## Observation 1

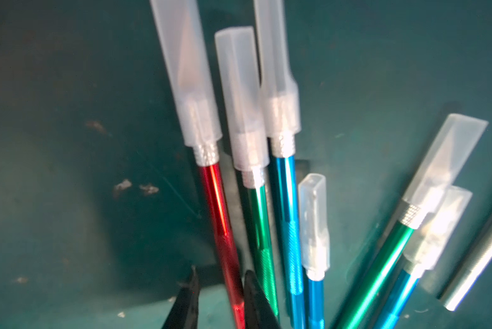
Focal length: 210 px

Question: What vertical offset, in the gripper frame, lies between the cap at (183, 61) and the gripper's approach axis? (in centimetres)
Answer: Up 8.1 cm

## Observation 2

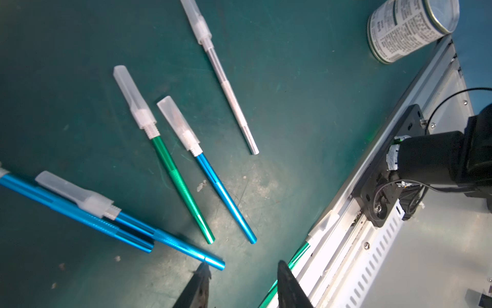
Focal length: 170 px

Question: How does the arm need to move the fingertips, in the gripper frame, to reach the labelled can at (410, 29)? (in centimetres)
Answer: Right 19.8 cm / up 12.9 cm / forward 18.7 cm

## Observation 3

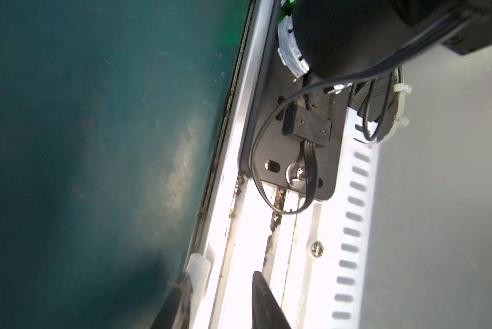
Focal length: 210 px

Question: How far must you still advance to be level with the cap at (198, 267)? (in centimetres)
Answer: Roughly 1.1 cm

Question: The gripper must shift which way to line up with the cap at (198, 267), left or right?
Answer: Left

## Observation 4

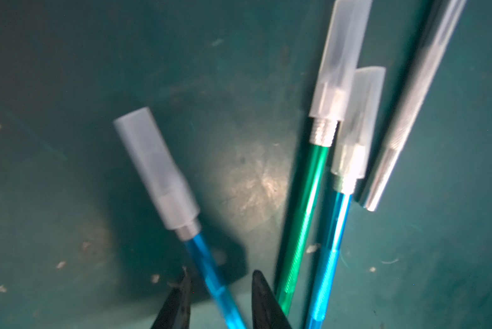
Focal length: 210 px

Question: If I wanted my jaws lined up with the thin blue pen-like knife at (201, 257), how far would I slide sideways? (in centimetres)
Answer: Left 0.8 cm

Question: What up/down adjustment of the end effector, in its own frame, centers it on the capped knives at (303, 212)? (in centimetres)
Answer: Up 2.4 cm

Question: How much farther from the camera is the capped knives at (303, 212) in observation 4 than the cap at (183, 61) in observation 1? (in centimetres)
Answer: 2.7 cm

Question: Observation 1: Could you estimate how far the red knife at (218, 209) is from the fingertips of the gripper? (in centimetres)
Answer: Roughly 3.4 cm

